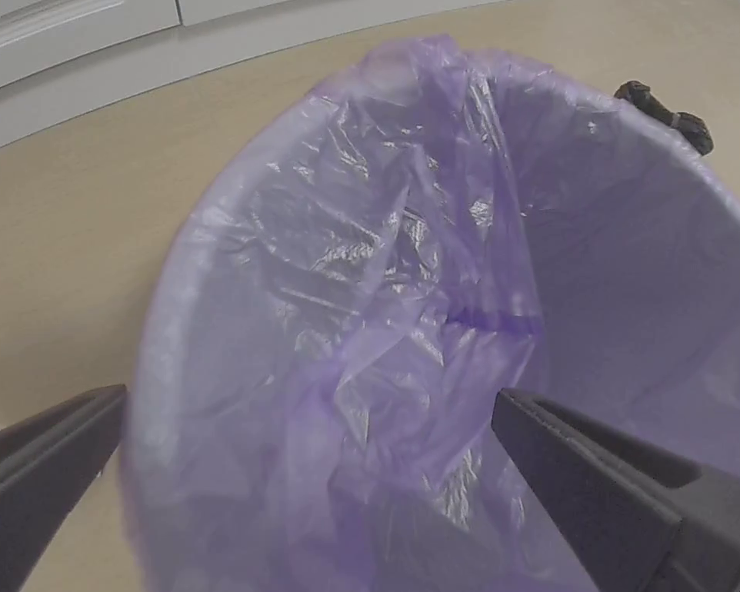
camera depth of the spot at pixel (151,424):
7.9 centimetres
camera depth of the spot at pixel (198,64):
40.8 centimetres
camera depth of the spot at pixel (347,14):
46.4 centimetres
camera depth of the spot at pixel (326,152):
12.2 centimetres
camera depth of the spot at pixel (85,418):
7.4 centimetres
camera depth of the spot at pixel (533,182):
17.8 centimetres
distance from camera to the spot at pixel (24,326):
28.5 centimetres
